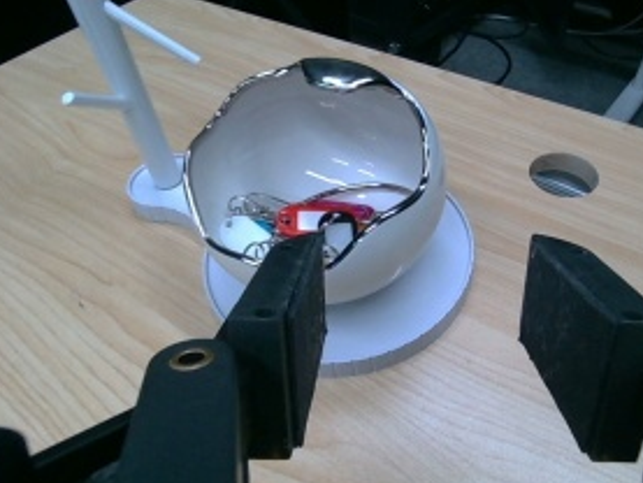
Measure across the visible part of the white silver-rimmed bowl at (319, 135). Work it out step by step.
Physical span ≈ 13.6 cm
Opposite edges: (191, 145), (441, 207)
Span in pixels = √((441 − 191)² + (207 − 145)²) = 258 px
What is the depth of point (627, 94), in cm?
147.3
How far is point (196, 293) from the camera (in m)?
0.315
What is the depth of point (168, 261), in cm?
33.3
